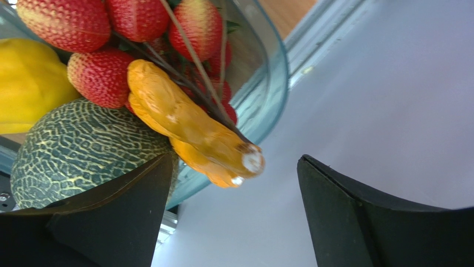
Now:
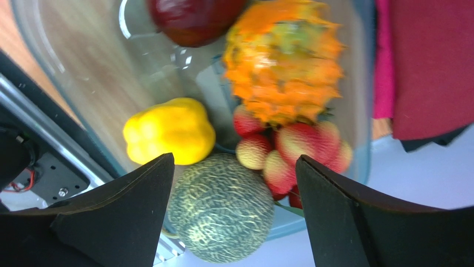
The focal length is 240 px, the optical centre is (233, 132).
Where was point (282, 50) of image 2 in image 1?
out of view
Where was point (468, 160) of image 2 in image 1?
out of view
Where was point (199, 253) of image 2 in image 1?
hidden
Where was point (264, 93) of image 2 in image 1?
out of view
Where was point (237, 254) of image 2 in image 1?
hidden
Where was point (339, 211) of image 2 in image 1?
on the gripper
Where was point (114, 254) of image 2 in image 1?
on the gripper
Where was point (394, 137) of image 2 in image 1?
out of view
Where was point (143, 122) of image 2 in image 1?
out of view
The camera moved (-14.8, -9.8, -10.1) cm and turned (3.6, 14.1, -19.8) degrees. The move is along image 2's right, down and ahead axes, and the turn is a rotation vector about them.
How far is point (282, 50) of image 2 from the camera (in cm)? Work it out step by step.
Match in image 1: out of view, so can't triangulate
Depth ≈ 16.7 cm
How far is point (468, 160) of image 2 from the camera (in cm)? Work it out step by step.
Match in image 1: out of view, so can't triangulate
Depth ≈ 34.0 cm
